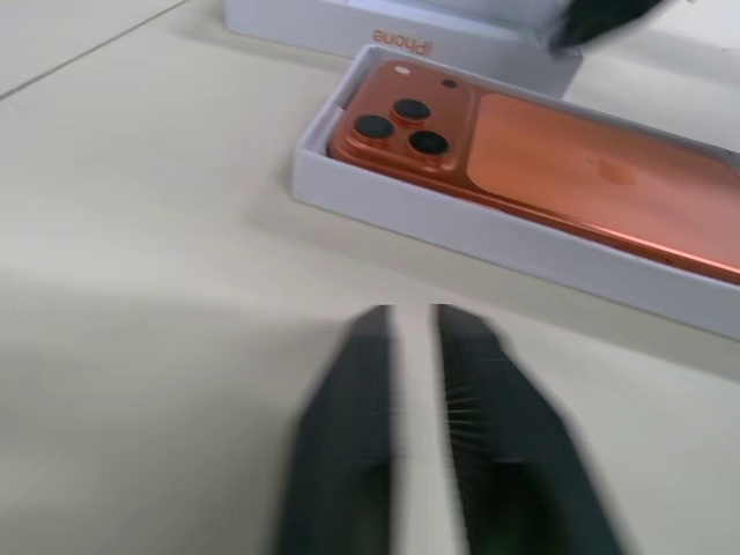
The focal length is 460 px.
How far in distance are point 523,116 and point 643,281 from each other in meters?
0.082

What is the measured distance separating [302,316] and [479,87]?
13.1cm

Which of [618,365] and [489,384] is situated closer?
[489,384]

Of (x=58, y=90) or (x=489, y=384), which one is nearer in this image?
(x=489, y=384)

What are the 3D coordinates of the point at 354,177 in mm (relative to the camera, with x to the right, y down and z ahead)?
(-5, -33, 149)

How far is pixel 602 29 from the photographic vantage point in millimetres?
190

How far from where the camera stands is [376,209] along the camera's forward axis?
0.156 meters

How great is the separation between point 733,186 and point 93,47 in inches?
11.18

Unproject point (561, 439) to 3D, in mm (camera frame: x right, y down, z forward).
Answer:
(27, 23, 64)

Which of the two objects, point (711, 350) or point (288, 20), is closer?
point (711, 350)

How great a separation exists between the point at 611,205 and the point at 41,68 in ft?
0.765

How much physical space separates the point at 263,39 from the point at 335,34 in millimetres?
39

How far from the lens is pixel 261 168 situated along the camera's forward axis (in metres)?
0.172

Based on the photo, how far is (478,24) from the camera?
0.247m

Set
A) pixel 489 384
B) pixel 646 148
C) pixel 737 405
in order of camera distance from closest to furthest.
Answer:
pixel 489 384 < pixel 737 405 < pixel 646 148

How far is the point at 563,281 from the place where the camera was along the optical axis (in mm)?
154

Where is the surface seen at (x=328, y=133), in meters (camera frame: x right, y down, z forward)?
(-0.015, -0.052, 0.164)

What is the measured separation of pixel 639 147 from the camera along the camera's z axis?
0.615ft

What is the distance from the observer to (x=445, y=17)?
0.246 meters

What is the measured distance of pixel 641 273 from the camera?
5.68 inches

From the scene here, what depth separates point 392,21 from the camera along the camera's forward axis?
231mm

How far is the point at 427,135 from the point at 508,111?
0.047 meters

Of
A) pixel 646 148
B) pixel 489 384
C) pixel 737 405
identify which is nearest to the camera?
pixel 489 384
